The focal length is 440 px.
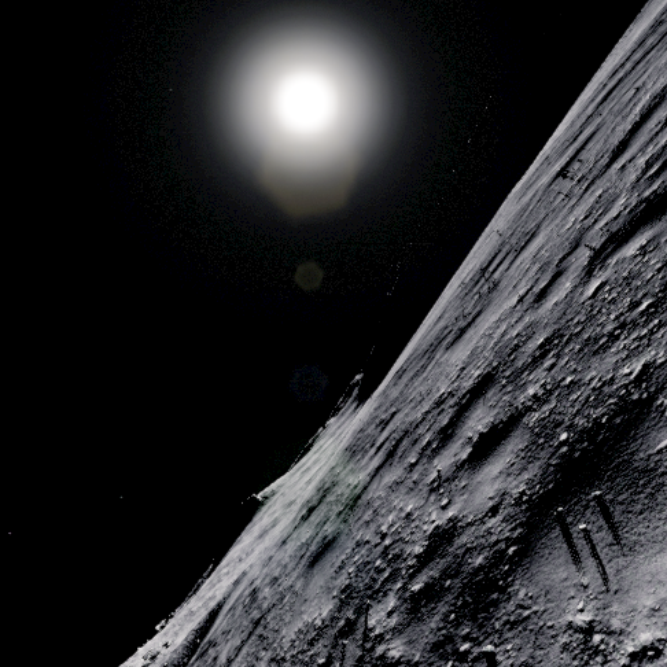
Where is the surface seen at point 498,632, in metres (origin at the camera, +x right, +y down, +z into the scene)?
(0.76, 1.38, 2.12)

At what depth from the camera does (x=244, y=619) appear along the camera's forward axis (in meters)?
8.93

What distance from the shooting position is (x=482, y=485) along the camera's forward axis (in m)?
3.15

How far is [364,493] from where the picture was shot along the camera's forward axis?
6.21 metres

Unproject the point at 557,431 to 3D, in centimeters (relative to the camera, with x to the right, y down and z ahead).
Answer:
(135, 59, 275)

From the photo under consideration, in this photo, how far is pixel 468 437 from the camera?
392 centimetres

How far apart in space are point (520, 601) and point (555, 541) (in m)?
0.32

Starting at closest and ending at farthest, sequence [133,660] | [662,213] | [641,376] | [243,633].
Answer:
[641,376] → [662,213] → [243,633] → [133,660]

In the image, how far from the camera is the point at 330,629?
3961mm

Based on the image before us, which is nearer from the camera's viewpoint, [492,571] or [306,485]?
[492,571]

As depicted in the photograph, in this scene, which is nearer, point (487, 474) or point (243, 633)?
point (487, 474)

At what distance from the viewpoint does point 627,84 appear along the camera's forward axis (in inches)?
373

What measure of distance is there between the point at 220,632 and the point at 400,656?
39.4ft

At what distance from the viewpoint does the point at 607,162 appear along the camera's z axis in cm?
582

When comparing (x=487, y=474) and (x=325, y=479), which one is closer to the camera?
(x=487, y=474)

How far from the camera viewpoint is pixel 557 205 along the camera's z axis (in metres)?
7.07

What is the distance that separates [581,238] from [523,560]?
3613 mm

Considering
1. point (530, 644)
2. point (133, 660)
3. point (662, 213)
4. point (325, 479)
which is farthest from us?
point (133, 660)

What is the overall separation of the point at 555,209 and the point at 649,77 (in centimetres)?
239

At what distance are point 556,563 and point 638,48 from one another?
1527 cm

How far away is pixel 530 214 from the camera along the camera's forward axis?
8.83 metres

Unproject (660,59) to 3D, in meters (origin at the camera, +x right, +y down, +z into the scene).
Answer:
(5.29, -4.45, 7.32)

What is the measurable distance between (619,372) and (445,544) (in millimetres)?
1571
